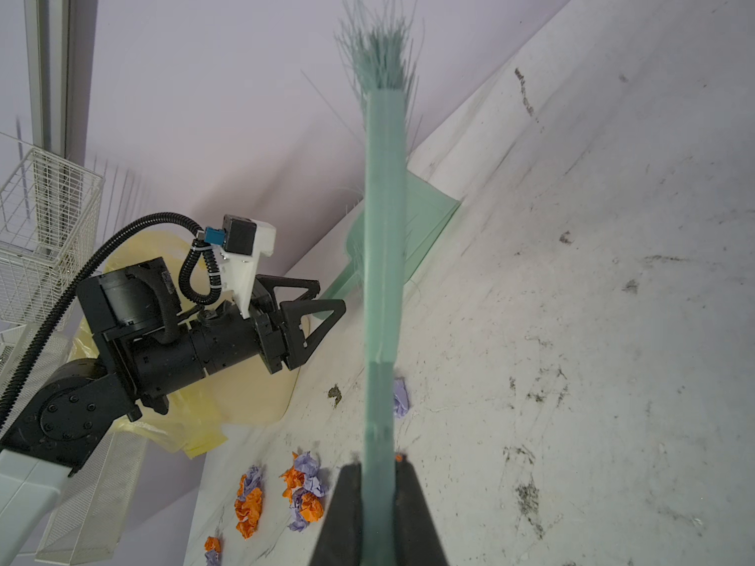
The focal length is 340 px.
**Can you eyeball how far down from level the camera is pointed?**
~33 degrees

